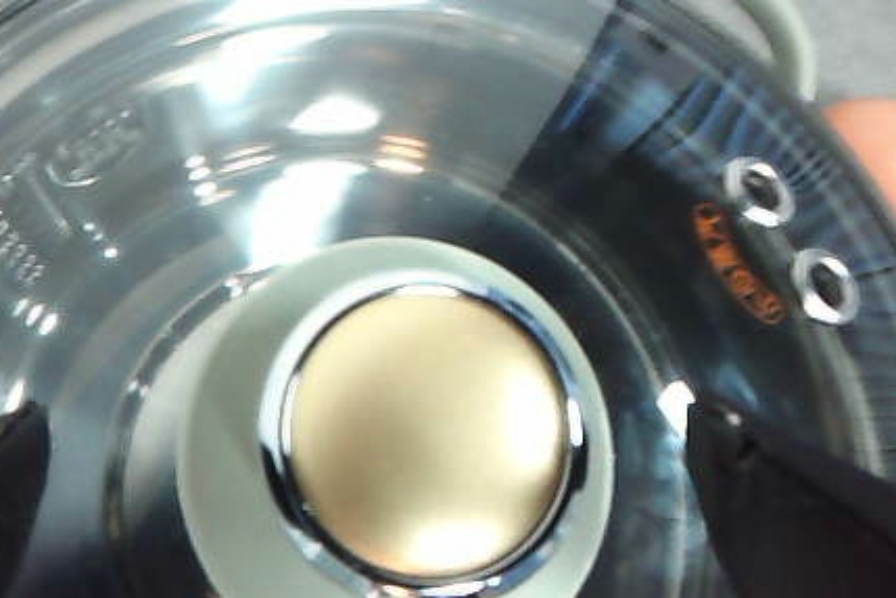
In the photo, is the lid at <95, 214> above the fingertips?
Yes.
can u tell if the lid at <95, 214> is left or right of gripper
I'm going with left.
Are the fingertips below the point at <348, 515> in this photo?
No.
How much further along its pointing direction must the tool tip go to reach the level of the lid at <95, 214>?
Close to 3.9 inches.
